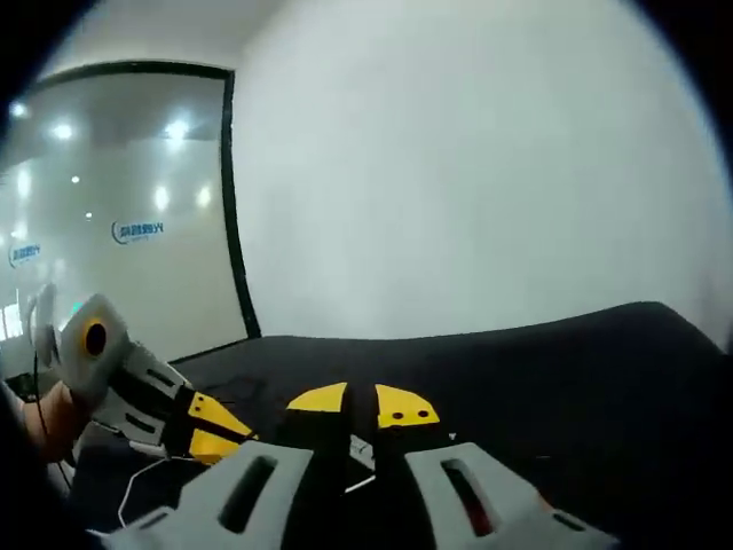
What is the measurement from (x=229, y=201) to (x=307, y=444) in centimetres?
109.7

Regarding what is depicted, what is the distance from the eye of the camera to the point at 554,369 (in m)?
0.19

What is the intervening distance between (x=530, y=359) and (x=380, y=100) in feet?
1.87

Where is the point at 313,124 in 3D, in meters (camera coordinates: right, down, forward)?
(-0.150, -0.426, 0.574)

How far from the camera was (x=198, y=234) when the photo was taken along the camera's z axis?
0.83 meters

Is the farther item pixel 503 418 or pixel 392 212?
pixel 392 212

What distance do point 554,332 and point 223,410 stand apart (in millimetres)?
402

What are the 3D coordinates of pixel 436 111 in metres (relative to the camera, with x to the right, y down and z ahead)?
(0.138, -0.319, 0.378)

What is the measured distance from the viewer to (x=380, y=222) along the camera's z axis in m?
0.49

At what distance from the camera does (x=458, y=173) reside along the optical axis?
0.38m

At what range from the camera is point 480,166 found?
35.3 centimetres

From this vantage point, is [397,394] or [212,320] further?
[212,320]

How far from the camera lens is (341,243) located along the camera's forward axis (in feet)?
1.84

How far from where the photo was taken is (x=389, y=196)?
0.47 metres

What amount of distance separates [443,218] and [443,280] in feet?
0.37

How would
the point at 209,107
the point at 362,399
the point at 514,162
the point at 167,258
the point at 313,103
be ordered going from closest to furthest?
the point at 362,399, the point at 514,162, the point at 313,103, the point at 167,258, the point at 209,107

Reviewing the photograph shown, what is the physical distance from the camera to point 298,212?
643 mm
